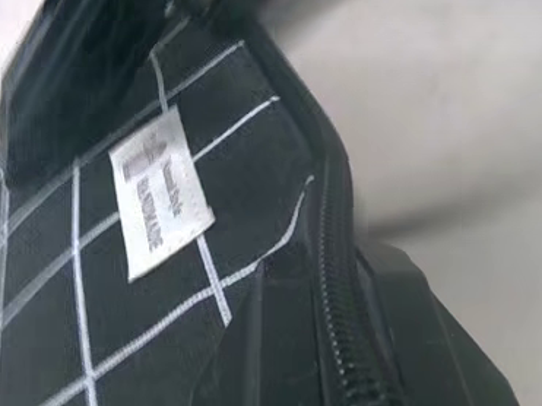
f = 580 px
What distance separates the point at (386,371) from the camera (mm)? 62
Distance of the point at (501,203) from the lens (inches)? 5.2
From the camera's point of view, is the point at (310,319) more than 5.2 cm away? Yes.
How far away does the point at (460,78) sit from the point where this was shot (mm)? 155
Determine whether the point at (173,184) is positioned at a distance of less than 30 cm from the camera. Yes.
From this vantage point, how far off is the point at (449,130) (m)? 0.147
